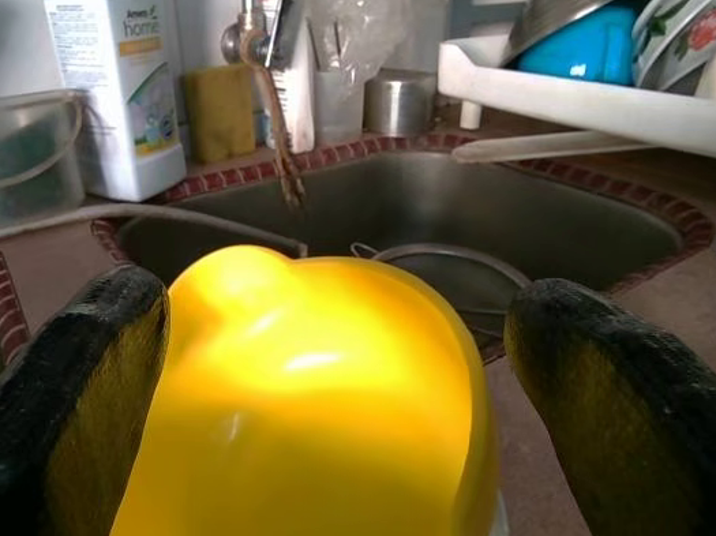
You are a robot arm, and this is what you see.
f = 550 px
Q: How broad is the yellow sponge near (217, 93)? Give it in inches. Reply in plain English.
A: The real-world width of the yellow sponge near (217, 93) is close to 2.6 inches.
